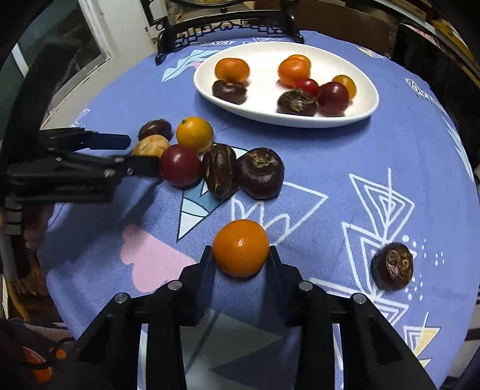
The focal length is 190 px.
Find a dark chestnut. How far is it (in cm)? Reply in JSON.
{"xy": [260, 168], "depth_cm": 14.1}
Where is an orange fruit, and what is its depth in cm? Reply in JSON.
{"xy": [240, 247], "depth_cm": 10.5}
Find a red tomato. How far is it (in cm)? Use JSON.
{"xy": [309, 85], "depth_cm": 17.3}
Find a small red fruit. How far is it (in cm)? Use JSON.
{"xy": [180, 168], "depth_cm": 14.3}
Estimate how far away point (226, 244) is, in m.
0.107
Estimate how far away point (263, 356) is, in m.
0.098
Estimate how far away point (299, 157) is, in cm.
16.6
